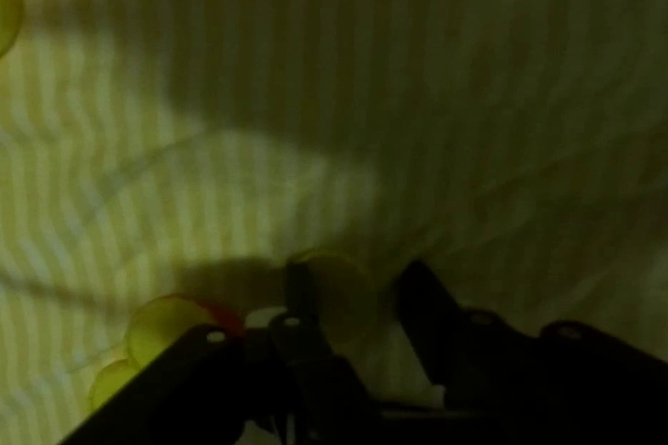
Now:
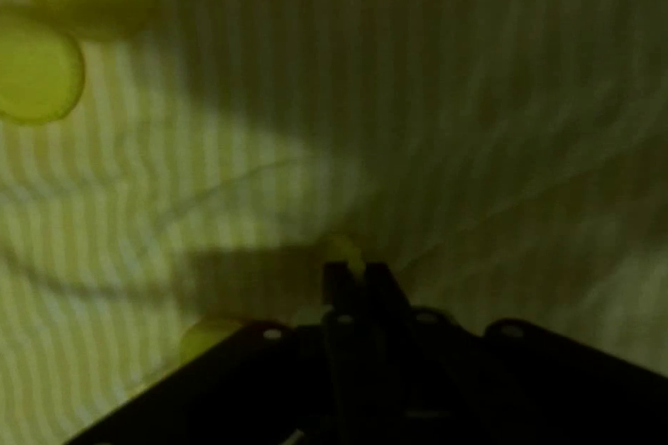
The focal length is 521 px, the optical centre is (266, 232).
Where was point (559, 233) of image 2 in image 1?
[554, 219]
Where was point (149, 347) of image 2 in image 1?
[95, 326]
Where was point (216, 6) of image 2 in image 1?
out of view
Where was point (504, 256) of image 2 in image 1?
[491, 243]
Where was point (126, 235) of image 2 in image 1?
[70, 199]
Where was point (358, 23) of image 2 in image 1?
out of view
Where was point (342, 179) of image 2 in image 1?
[314, 147]
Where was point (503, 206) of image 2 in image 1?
[493, 186]
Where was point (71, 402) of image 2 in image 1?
[8, 383]
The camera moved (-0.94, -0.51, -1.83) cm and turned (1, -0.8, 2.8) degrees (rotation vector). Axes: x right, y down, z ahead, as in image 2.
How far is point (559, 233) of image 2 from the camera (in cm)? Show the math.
In image 1: (554, 219)
Lens distortion: small
With the camera's turn undone = (554, 219) rotated by (-1, 0.8, -2.8) degrees = (563, 214)
Disparity in y = 214 − 233 = -19 px
Pixels from centre = 214 − 232 = -18 px
Depth = (focal length × move down − pixels from centre × move ahead) ÷ disparity = (521 × (-0.51) − (-18) × (-1.83)) ÷ (-19) = (-265.71 − 32.94) ÷ (-19) = -298.65 ÷ (-19) = 15.7 cm
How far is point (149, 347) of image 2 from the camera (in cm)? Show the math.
In image 1: (95, 326)
Lens distortion: small
With the camera's turn undone = (95, 326) rotated by (-1, 0.8, -2.8) degrees = (107, 343)
Disparity in x = 107 − 149 = -42 px
Pixels from centre = 107 − 266 = -159 px
Depth = (focal length × move right − pixels from centre × move ahead) ÷ disparity = (521 × (-0.94) − (-159) × (-1.83)) ÷ (-42) = (-489.74 − 290.97) ÷ (-42) = -780.71 ÷ (-42) = 18.6 cm
